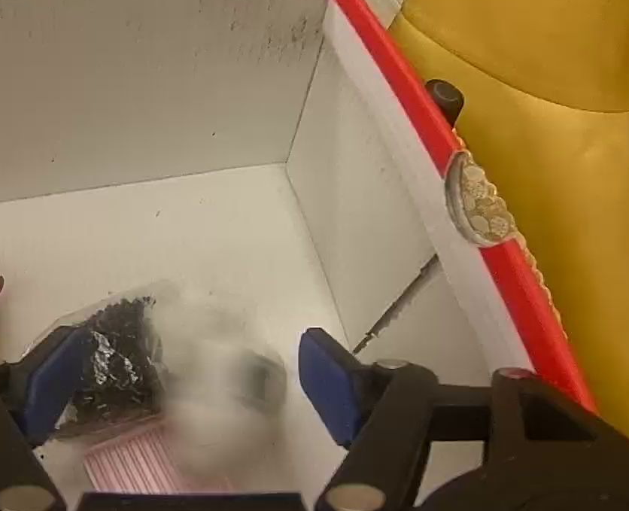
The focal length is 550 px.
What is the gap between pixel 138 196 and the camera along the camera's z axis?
0.238 meters

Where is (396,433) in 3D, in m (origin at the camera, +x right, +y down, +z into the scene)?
(0.012, 0.025, 0.077)

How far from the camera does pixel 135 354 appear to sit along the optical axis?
180mm

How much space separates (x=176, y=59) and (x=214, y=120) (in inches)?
1.54

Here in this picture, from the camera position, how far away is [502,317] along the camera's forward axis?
136 millimetres

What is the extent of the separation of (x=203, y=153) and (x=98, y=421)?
0.125 m

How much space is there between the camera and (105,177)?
230 millimetres

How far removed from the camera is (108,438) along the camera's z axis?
0.586 ft

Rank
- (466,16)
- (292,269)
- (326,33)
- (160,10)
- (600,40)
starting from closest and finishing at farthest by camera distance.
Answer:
(160,10)
(326,33)
(292,269)
(600,40)
(466,16)

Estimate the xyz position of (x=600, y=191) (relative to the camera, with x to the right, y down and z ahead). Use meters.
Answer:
(0.189, -0.036, 0.330)

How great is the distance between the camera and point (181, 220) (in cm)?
23.8

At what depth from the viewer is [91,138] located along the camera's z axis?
207 mm

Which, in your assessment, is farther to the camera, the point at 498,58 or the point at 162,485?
the point at 498,58

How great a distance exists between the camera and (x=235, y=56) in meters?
0.200

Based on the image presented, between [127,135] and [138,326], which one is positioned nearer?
[138,326]

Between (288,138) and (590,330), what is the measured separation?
0.246 meters

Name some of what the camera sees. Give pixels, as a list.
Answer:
- blurred white toy (219,394)

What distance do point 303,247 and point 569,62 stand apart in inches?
8.40
